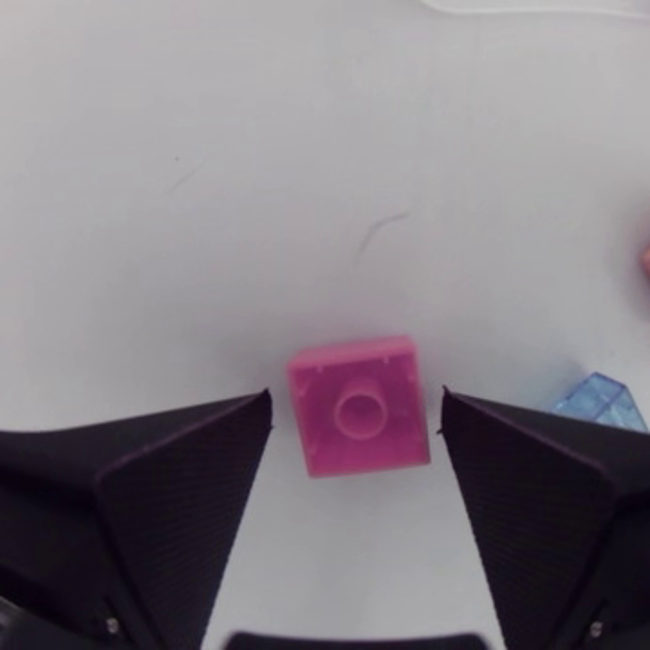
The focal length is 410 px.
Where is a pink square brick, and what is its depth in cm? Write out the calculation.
Location: (354, 380)
Edges: (297, 416), (420, 398)
Apparent size = √((420 - 297)² + (416 - 398)²) = 124 px
Physical size ≈ 3.1 cm
Distance from the camera = focal length × physical size / apparent size = 410 × 3.1 / 124 = 10.2 cm
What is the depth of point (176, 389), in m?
0.122
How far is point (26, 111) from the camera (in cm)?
11.8
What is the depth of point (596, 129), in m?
0.110
